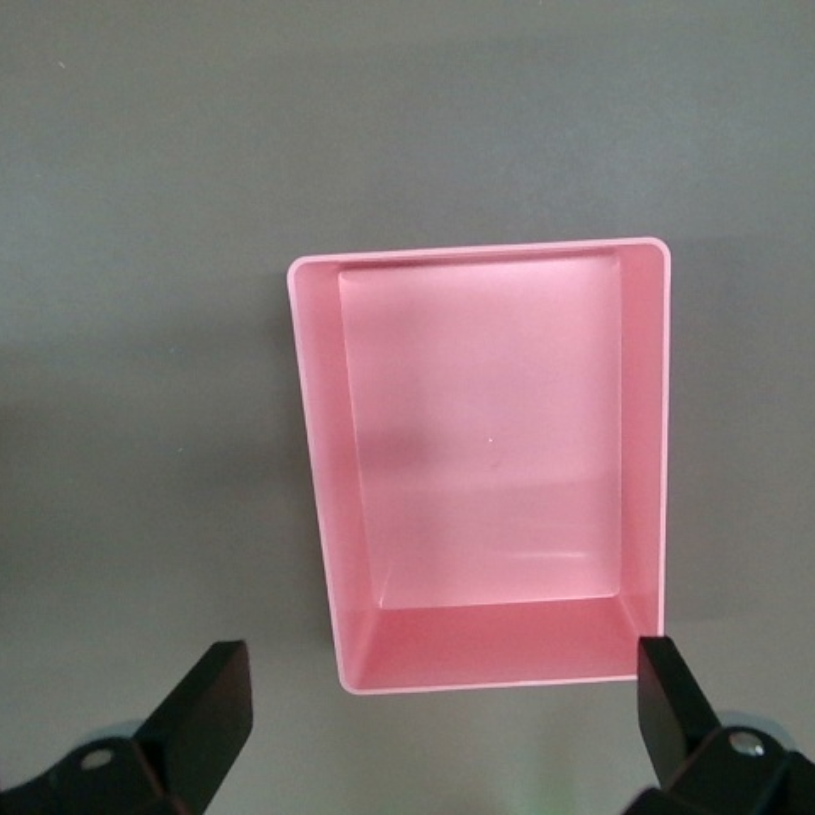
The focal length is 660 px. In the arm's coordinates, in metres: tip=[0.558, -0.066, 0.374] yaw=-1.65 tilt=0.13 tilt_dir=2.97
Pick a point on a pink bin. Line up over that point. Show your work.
Pink bin: pixel (486, 382)
Going straight down, the gripper lands at: (474, 370)
Gap right in the image: about 0.009 m
Gap up in the image: about -0.010 m
Image right, in the arm's axes = (cos(yaw), sin(yaw)) = (cos(-1.65), sin(-1.65)) = (-0.079, -0.997)
Image up, in the arm's axes = (-sin(yaw), cos(yaw)) = (0.997, -0.079)
Move = gap right * image right + gap up * image up = 0.009 * (-0.079, -0.997) + (-0.010) * (0.997, -0.079) = (-0.011, -0.008) m
Goal = tip + move = (0.558, -0.066) + (-0.011, -0.008) = (0.547, -0.074) m
Distance to move = sqrt((-0.011)^2 + (-0.008)^2) = 0.014 m
Lined up to begin with (within 0.02 m)? 0.014 < 0.02, so yes
